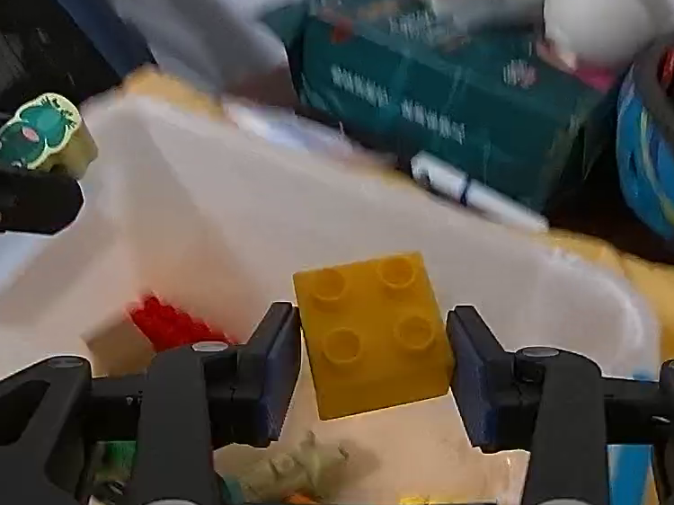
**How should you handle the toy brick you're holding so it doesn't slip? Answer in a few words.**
Keep a steady grip on its sides.

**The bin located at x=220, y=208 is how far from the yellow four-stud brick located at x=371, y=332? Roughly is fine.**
0.20 m.

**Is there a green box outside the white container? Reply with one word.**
Yes

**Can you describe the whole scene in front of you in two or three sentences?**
A black two-fingered gripper holds a yellow toy brick above a white container. Inside the container are a few small items, including something red and studded. Beyond the rim are a dark green box, a white pen-like object and part of a blue patterned round object.

